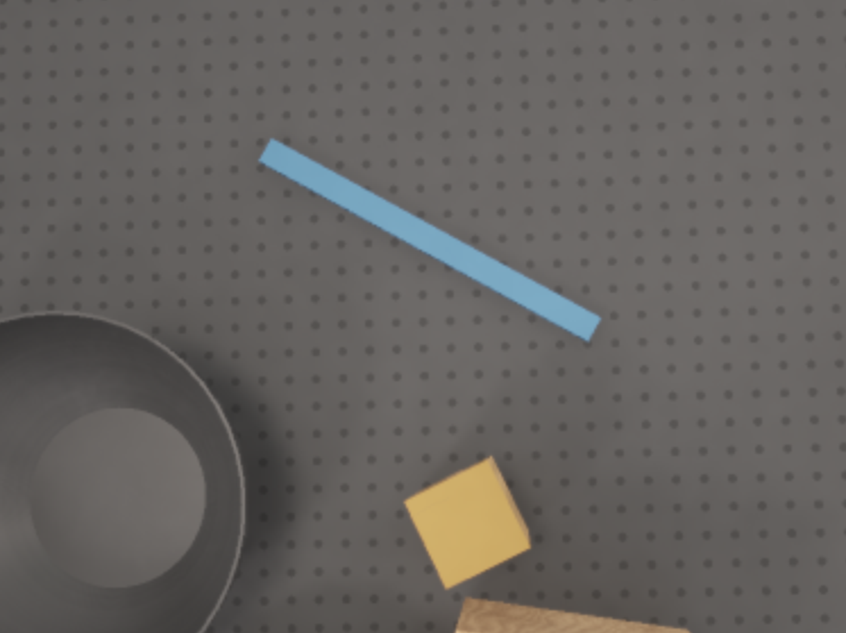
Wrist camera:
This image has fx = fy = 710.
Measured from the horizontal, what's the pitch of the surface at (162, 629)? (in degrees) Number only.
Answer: 49
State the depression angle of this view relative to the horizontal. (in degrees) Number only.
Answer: 78
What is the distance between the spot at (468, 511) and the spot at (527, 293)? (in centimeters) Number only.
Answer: 9.1
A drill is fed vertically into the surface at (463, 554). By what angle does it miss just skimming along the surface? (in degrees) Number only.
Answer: 90
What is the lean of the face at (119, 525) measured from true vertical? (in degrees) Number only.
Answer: 90
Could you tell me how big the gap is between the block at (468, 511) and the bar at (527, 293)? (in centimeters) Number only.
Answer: 5.8
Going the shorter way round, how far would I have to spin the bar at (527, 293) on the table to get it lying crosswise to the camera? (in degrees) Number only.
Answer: 30
